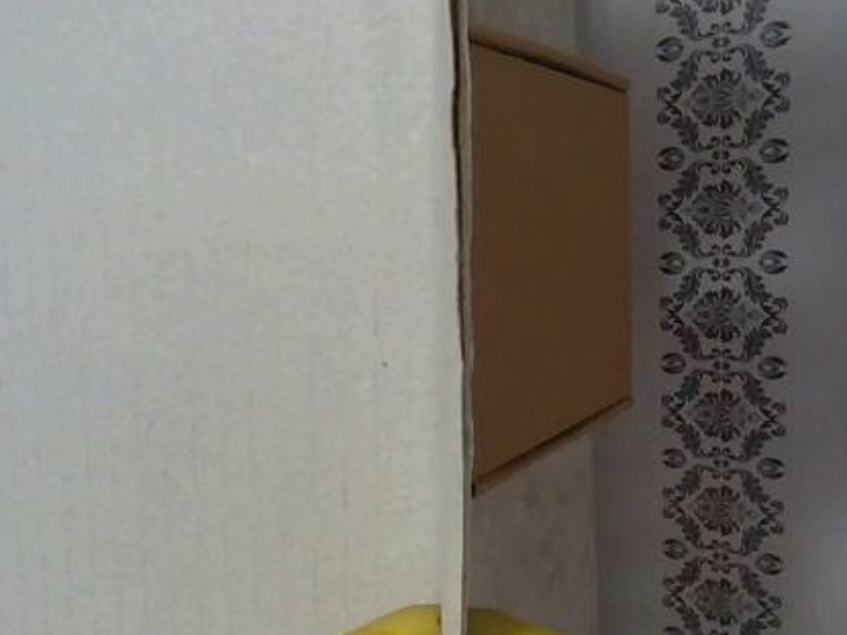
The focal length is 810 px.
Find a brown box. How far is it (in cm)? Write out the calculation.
Position in the image: (552, 184)
Edges: (547, 47), (552, 447)
Size in the image = √((552 - 547)² + (447 - 47)²) = 400 px
True size ≈ 15.2 cm
Depth = focal length · true size / size in the image = 810 · 15.2 / 400 = 30.8 cm
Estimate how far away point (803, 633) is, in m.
0.469
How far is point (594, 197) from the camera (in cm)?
33.9
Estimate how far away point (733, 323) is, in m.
0.457
